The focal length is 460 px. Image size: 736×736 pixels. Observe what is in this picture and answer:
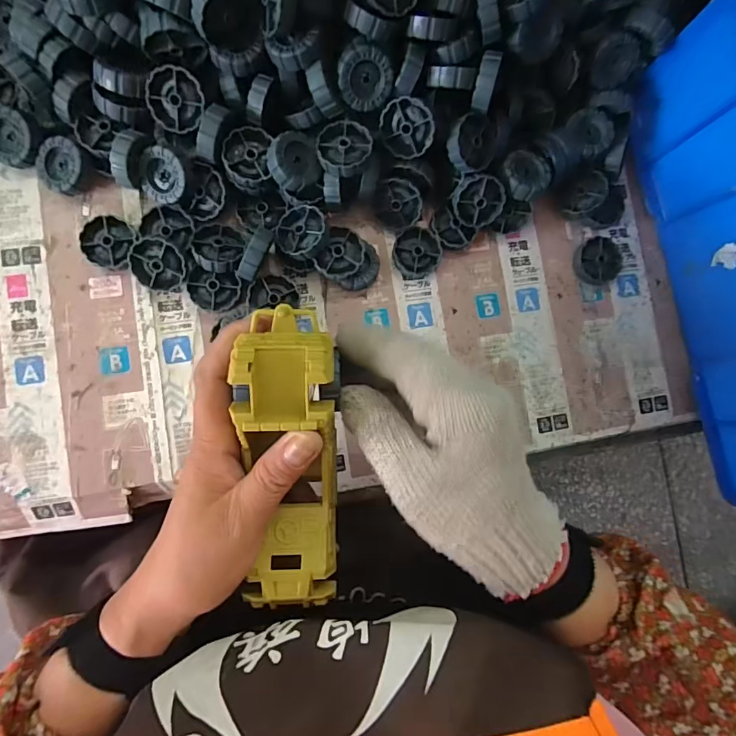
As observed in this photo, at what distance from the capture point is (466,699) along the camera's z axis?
0.660ft

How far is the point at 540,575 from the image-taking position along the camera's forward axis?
235 mm

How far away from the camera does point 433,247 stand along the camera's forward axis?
1.219 ft

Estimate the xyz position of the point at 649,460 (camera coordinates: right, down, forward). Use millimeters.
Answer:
(661, 217, 1074)

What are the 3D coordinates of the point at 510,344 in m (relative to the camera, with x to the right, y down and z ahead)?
(0.119, -0.020, 0.383)

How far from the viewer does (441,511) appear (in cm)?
22.4

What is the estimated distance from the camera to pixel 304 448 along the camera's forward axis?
0.764ft

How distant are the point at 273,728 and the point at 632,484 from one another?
3.643 ft

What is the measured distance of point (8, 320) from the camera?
0.333m

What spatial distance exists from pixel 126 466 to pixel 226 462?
137 millimetres

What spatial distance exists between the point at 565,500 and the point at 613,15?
0.973 metres

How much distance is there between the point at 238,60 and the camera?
30.3 cm

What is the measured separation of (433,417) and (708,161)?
305 mm

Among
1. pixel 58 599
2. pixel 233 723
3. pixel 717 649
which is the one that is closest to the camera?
pixel 233 723

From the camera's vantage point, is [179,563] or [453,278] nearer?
[179,563]

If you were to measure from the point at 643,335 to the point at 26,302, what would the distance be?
0.496 meters

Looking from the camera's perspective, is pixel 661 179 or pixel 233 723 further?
pixel 661 179

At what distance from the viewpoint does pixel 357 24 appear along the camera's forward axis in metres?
0.297

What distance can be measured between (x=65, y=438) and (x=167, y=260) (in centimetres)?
14.9

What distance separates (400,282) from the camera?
0.374m

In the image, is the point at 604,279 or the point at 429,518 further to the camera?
the point at 604,279

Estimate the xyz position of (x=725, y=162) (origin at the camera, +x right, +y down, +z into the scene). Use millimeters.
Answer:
(255, -147, 326)

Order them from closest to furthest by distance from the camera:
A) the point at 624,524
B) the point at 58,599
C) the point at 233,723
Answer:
the point at 233,723 < the point at 58,599 < the point at 624,524
